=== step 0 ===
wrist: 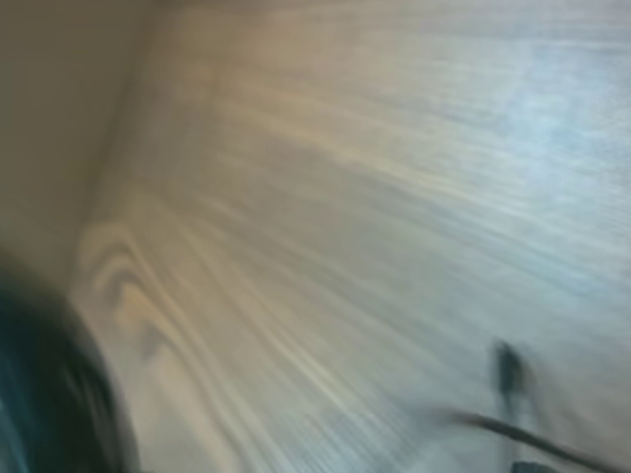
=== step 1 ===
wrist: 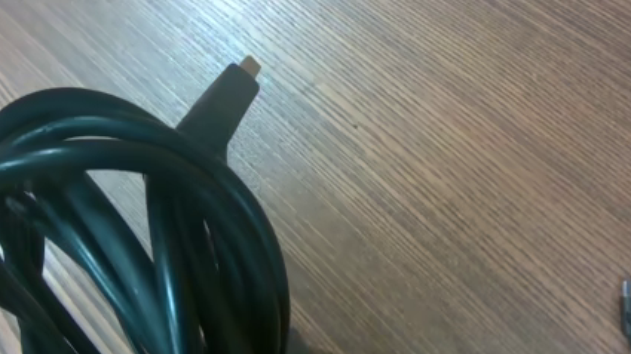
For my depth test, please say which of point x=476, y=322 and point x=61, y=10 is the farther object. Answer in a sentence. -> Point x=61, y=10 is farther.
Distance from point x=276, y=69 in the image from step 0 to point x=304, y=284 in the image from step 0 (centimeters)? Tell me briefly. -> Straight line: 20.5 centimeters.
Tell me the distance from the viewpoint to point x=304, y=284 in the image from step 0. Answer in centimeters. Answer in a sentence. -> It's 44.3 centimeters away.
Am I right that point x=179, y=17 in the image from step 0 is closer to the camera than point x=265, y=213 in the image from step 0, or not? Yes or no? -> No.
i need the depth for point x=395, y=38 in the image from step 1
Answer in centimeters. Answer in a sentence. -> That's 26.1 centimeters.
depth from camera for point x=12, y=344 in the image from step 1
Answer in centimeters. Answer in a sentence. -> It's 26.5 centimeters away.
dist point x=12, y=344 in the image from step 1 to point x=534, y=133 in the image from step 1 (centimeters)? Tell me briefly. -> Somewhere around 30.9 centimeters.
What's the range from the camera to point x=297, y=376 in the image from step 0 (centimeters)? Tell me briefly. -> 42.9 centimeters.
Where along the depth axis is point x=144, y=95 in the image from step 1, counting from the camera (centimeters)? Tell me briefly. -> Approximately 27.8 centimeters.
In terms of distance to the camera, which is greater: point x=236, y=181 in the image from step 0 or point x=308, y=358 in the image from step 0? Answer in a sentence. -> It's point x=236, y=181 in the image from step 0.
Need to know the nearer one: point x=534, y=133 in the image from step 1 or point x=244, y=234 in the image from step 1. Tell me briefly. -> Point x=244, y=234 in the image from step 1, I think.
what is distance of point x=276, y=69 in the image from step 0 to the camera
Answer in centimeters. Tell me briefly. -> Maybe 53.3 centimeters.
